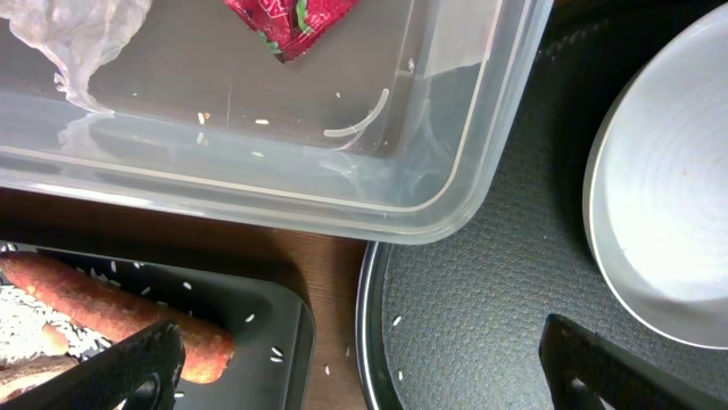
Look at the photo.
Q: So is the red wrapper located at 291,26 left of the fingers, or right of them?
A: left
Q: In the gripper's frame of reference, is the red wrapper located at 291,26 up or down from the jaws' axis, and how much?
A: up by 0.072 m
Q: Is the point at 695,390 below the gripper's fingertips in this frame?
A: yes
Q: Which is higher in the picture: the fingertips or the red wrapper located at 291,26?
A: the red wrapper located at 291,26
